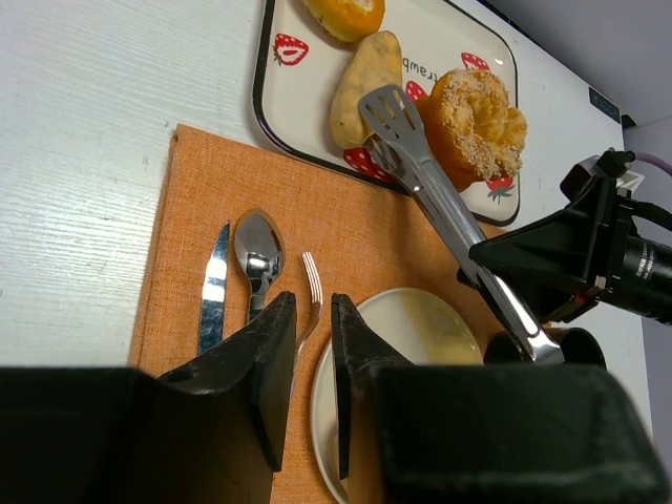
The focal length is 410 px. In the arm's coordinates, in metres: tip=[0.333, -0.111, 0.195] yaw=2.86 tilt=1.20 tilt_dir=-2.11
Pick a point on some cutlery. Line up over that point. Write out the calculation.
Cutlery: pixel (257, 242)
Going straight down, the gripper lands at: (188, 326)
Error right in the image ≈ 0.047 m
Error up in the image ≈ 0.067 m
Image right, in the arm's axes = (cos(yaw), sin(yaw)) = (cos(2.86), sin(2.86)) = (-0.961, 0.278)
Image up, in the arm's axes = (-sin(yaw), cos(yaw)) = (-0.278, -0.961)
Move = error right * image right + error up * image up = 0.047 * (-0.961, 0.278) + 0.067 * (-0.278, -0.961) = (-0.064, -0.051) m
New position = tip + move = (0.333, -0.111) + (-0.064, -0.051) = (0.269, -0.162) m
Length of the move = sqrt((-0.064)^2 + (-0.051)^2) = 0.082 m
Lined up before the move (within 0.02 m)? 0.082 >= 0.02, so no
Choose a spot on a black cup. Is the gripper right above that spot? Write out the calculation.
Black cup: pixel (580, 347)
Going straight down, the gripper lands at: (188, 326)
Error right in the image ≈ 0.370 m
Error up in the image ≈ -0.010 m
Image right, in the arm's axes = (cos(yaw), sin(yaw)) = (cos(2.86), sin(2.86)) = (-0.961, 0.278)
Image up, in the arm's axes = (-sin(yaw), cos(yaw)) = (-0.278, -0.961)
Move = error right * image right + error up * image up = 0.370 * (-0.961, 0.278) + (-0.010) * (-0.278, -0.961) = (-0.353, 0.112) m
New position = tip + move = (0.333, -0.111) + (-0.353, 0.112) = (-0.020, 0.001) m
Length of the move = sqrt((-0.353)^2 + 0.112^2) = 0.370 m
Lined up (within 0.02 m)? 0.370 >= 0.02, so no
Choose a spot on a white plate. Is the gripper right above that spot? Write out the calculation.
White plate: pixel (412, 319)
Going straight down, the gripper lands at: (188, 326)
Error right in the image ≈ 0.208 m
Error up in the image ≈ 0.015 m
Image right, in the arm's axes = (cos(yaw), sin(yaw)) = (cos(2.86), sin(2.86)) = (-0.961, 0.278)
Image up, in the arm's axes = (-sin(yaw), cos(yaw)) = (-0.278, -0.961)
Move = error right * image right + error up * image up = 0.208 * (-0.961, 0.278) + 0.015 * (-0.278, -0.961) = (-0.204, 0.043) m
New position = tip + move = (0.333, -0.111) + (-0.204, 0.043) = (0.129, -0.068) m
Length of the move = sqrt((-0.204)^2 + 0.043^2) = 0.208 m
Lined up (within 0.02 m)? 0.208 >= 0.02, so no
